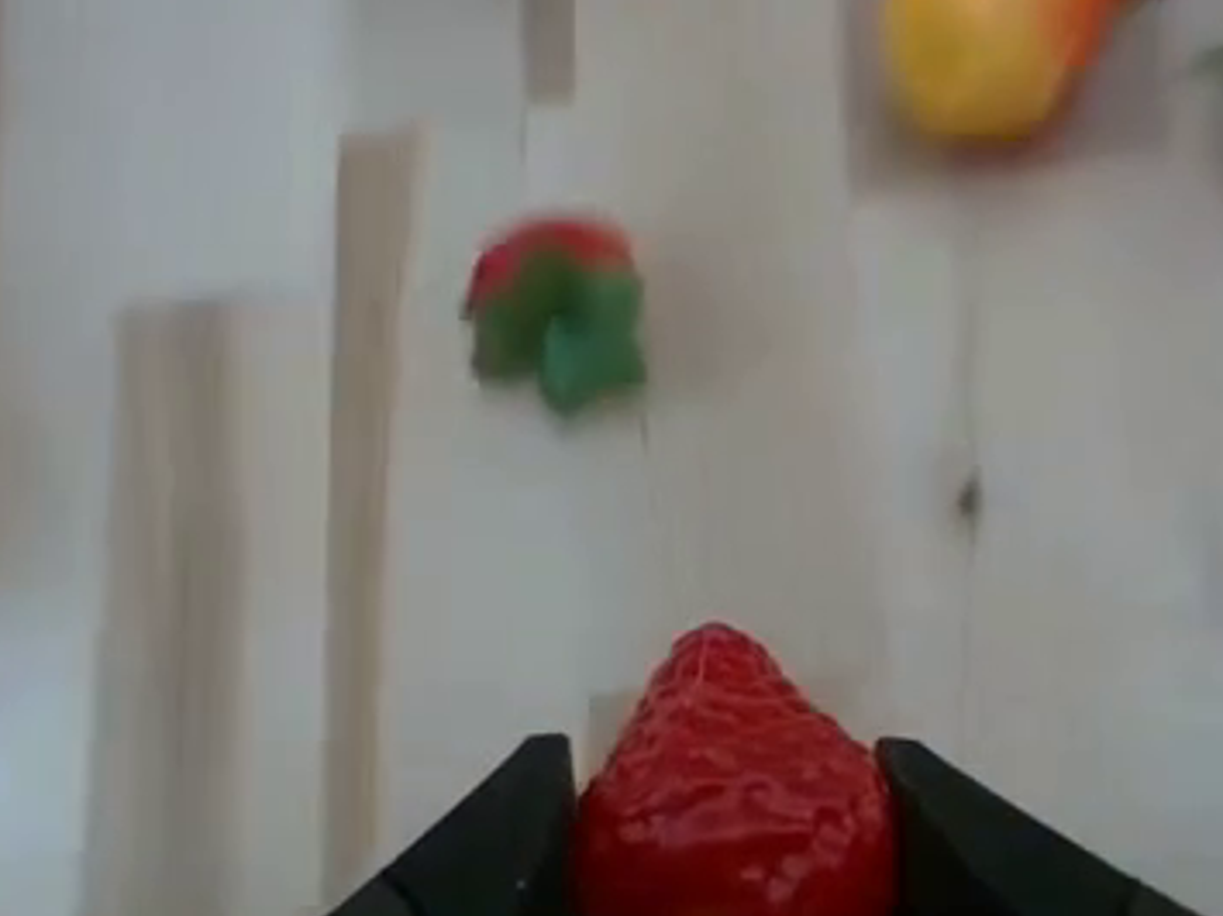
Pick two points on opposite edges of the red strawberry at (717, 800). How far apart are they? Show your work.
True span ≈ 2.6 cm
Edge pixels: (583, 800), (890, 800)
Apparent span = 890 − 583 = 307 px
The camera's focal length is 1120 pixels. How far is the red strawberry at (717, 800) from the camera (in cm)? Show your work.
Distance = focal length × true span / apparent span = 1120 × 2.6 / 307 = 9.5 cm
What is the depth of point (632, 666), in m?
0.166
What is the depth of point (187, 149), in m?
0.204
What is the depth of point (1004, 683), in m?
0.152
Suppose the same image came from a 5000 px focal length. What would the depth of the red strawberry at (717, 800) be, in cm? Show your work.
Distance = focal length × true span / apparent span = 5000 × 2.6 / 307 = 42.3 cm
